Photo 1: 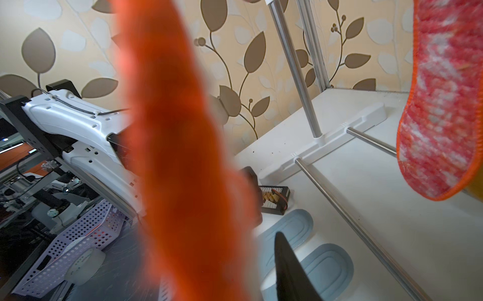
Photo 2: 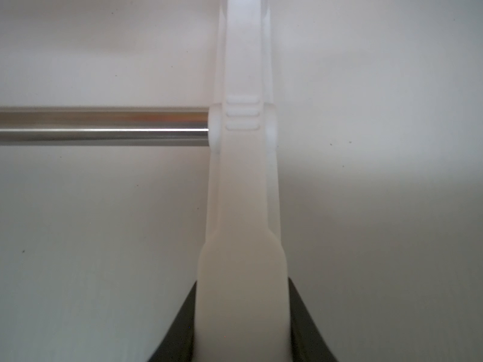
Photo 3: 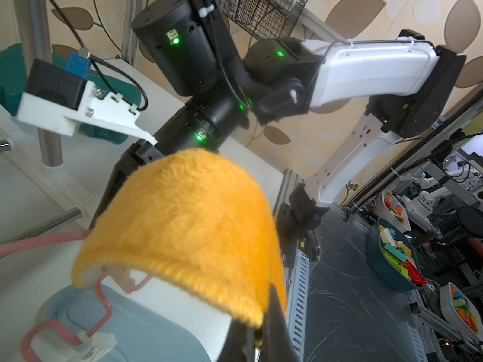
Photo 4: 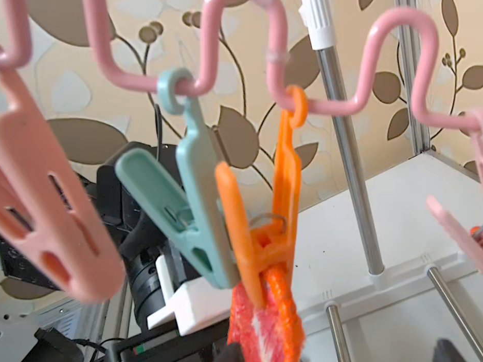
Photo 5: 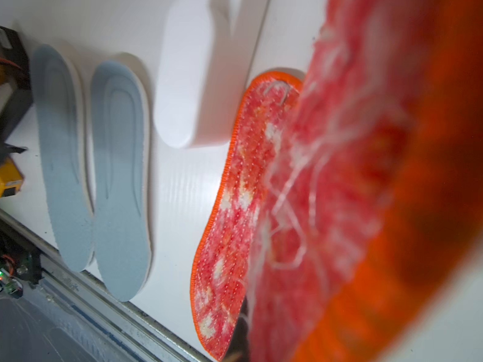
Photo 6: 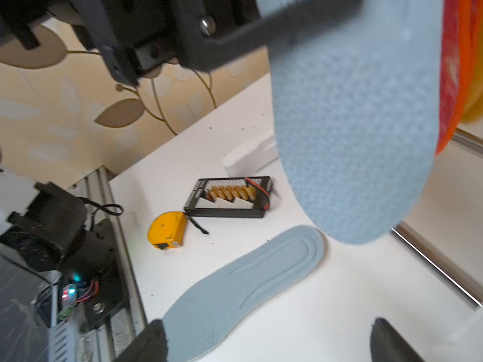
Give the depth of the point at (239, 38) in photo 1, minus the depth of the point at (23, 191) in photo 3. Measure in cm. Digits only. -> 30.7
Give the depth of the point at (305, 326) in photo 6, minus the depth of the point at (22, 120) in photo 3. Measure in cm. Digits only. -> 10.7
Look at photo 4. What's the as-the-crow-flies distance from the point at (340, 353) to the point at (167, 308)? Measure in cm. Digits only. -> 32.1
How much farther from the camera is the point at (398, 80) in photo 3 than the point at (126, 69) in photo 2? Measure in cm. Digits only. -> 10.8
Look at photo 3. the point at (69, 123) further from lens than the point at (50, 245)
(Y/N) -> N
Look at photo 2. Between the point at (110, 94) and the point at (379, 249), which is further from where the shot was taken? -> point at (110, 94)
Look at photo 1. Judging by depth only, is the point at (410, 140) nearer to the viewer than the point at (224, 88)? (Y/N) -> Y
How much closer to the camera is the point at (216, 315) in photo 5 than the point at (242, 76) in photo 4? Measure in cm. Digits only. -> 52.0
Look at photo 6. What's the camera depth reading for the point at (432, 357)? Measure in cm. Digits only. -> 19.5
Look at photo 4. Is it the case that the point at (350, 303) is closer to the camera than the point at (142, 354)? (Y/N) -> N
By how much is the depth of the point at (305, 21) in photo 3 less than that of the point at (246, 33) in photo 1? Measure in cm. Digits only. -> 11.6
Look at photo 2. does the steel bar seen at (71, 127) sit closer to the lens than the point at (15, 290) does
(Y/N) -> N
